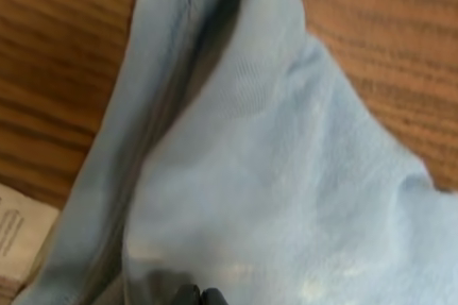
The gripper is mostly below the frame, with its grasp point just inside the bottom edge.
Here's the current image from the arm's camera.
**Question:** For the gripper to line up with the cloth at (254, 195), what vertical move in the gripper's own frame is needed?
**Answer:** 20 mm up.

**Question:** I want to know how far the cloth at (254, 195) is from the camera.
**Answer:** 108 mm.

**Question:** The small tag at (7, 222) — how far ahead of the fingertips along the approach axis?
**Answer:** 18 mm.

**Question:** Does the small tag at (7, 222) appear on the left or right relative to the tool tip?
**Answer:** Left.

